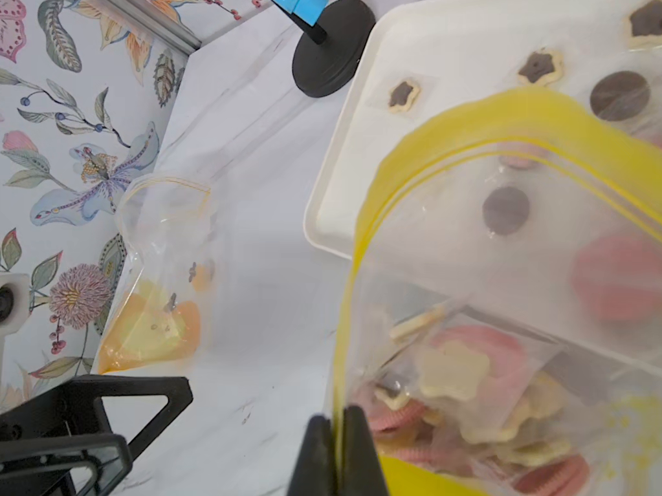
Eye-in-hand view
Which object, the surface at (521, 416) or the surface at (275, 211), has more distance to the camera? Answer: The surface at (275, 211)
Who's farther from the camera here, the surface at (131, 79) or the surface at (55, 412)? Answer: The surface at (131, 79)
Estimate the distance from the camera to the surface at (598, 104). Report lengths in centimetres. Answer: Around 26.4cm
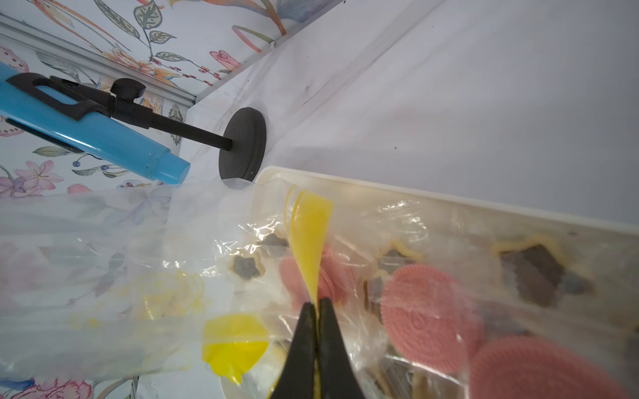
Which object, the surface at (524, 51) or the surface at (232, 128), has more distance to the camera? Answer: The surface at (232, 128)
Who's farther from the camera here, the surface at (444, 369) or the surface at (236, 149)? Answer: The surface at (236, 149)
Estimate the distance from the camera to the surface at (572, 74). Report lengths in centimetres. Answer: Around 10.0cm
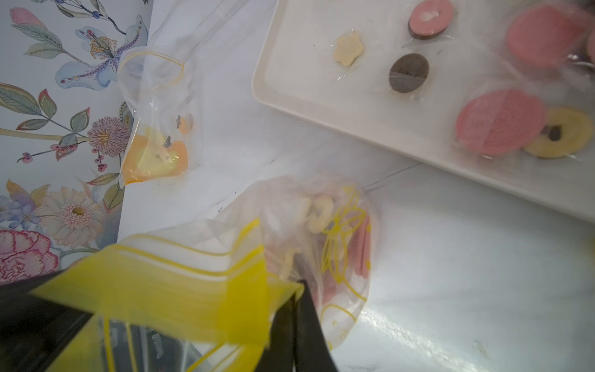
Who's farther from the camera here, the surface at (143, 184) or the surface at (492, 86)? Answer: The surface at (143, 184)
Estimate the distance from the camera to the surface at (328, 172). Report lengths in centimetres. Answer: Around 22.7cm
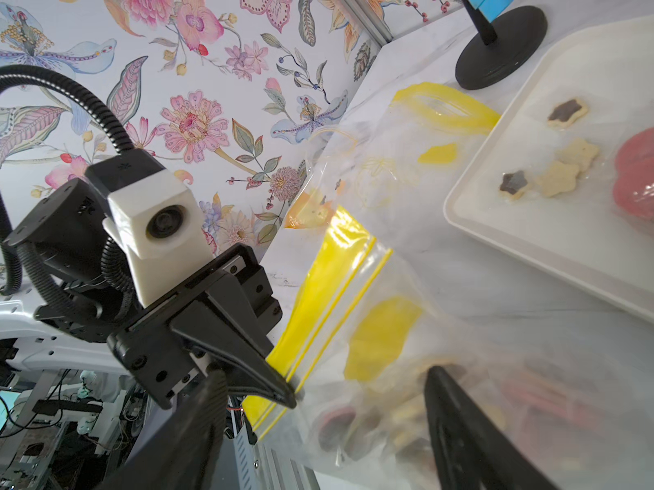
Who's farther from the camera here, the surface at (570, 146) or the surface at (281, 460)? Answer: The surface at (281, 460)
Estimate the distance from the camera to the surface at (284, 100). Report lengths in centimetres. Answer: Around 68.8cm
